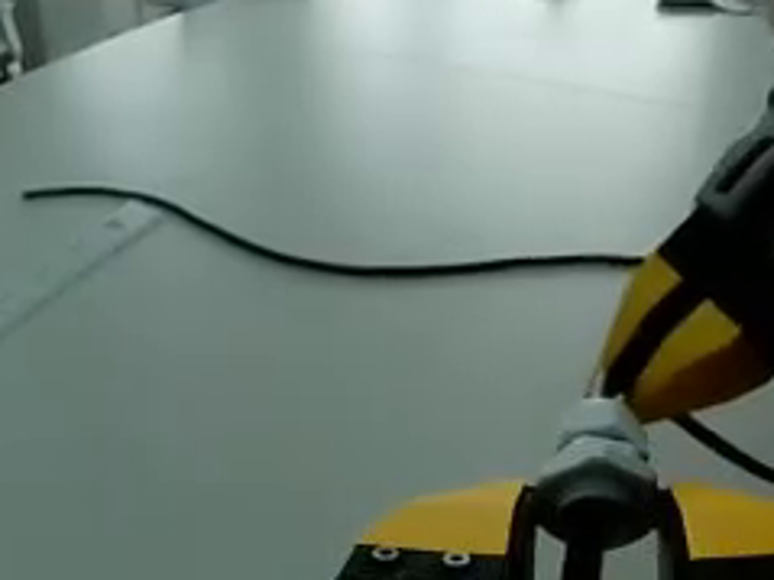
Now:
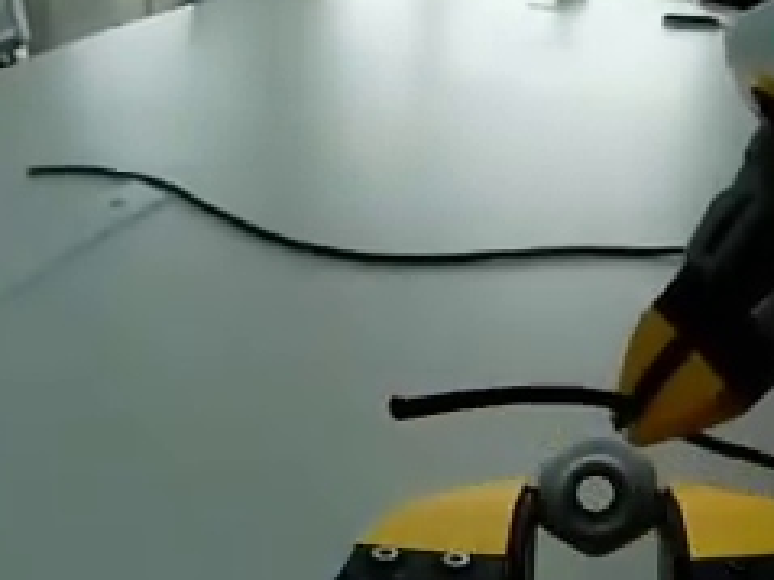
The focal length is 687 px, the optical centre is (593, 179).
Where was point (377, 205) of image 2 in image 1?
[376, 214]
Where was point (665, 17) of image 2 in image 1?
[659, 2]
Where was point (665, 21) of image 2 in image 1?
[659, 6]
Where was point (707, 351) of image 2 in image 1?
moved
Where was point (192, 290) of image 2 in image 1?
[194, 312]
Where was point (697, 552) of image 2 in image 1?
on the gripper
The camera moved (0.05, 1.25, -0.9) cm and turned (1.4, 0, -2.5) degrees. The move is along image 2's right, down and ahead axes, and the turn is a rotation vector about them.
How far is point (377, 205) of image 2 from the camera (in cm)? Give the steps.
Match in image 1: (376, 214)
Lens distortion: too large to triangulate
Estimated depth ≈ 55.4 cm
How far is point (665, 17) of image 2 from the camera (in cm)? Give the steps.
Match in image 1: (659, 2)
Lens distortion: small
Without the rotation = (659, 2) rotated by (-1.4, 0, 2.5) degrees = (666, 23)
Shift in y = 23 - 17 = 6 px, too small to triangulate
Estimated depth ≈ 132.9 cm
